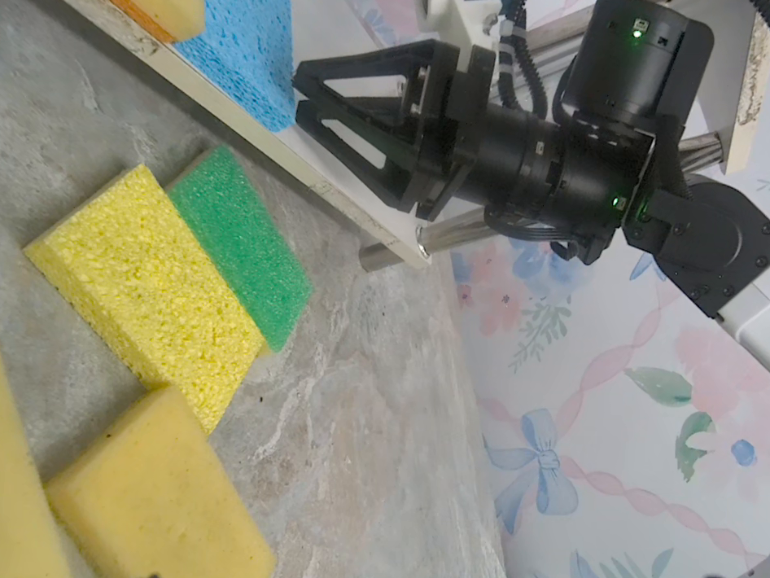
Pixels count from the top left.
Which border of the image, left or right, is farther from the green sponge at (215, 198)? right
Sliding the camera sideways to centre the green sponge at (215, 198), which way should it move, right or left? left
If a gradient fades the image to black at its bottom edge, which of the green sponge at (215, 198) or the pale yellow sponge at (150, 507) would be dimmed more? the pale yellow sponge
